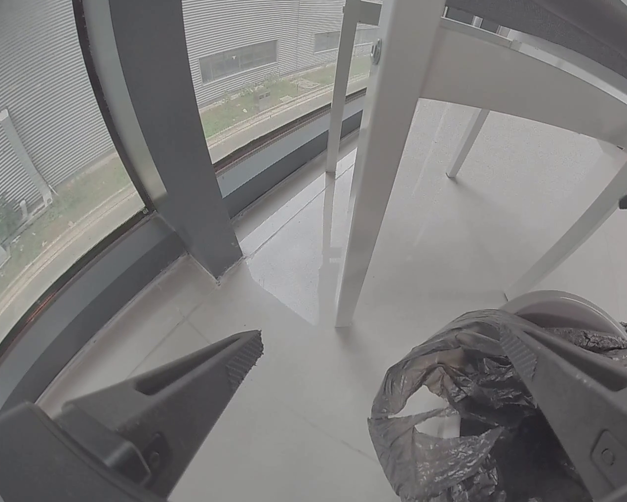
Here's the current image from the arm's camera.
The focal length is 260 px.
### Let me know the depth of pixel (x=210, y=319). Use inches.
16.4 in

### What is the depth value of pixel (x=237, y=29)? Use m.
0.348 m

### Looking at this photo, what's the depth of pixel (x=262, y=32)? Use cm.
38.3 cm

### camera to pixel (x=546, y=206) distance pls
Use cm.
54.9 cm

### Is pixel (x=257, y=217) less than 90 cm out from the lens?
yes

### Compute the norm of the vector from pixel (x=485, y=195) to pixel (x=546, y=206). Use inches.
9.3 in

